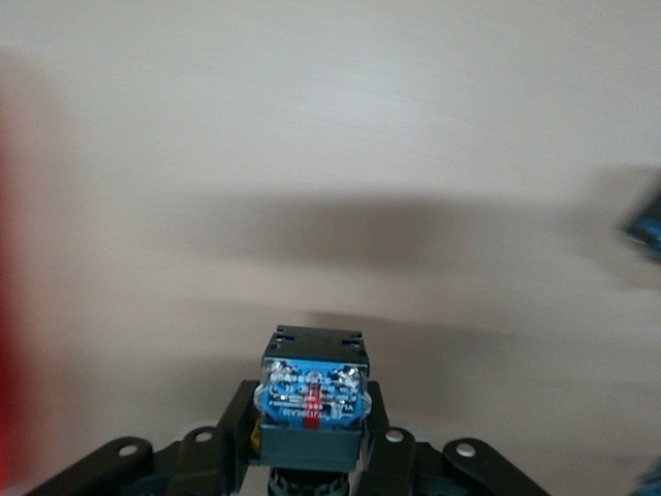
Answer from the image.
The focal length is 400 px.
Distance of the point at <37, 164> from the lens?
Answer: 18.1 centimeters
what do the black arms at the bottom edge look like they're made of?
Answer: black plastic or coated metal
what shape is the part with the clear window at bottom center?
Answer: It's boxy, roughly a rectangular block.
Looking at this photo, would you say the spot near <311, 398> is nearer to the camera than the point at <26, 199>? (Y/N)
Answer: Y
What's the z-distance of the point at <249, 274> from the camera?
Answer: 18.7 centimeters
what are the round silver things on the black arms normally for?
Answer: fastening parts together
